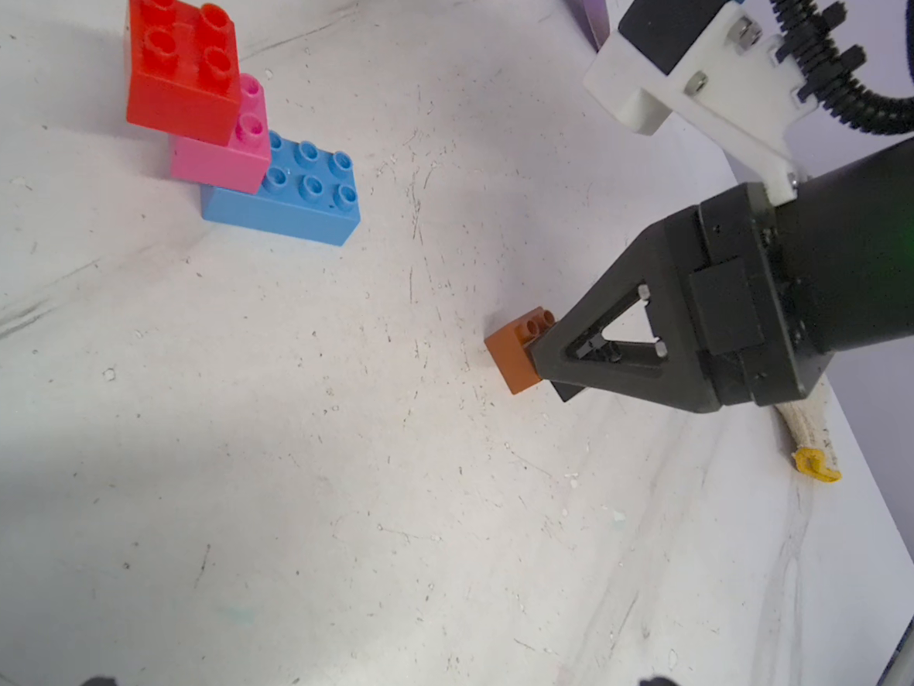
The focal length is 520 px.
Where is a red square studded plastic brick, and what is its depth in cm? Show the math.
Position in the image: (177, 37)
Endpoints: (125, 63), (237, 63)
Apparent size = 237 − 125 = 112 px
Physical size ≈ 3.2 cm
Distance = focal length × physical size ÷ apparent size = 520 × 3.2 ÷ 112 = 14.9 cm
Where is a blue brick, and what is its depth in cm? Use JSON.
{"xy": [306, 204], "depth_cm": 21.6}
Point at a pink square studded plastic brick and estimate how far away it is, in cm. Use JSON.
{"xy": [229, 166], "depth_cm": 18.5}
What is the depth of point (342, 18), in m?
0.29
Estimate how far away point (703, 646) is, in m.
0.29
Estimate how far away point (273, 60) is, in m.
0.26
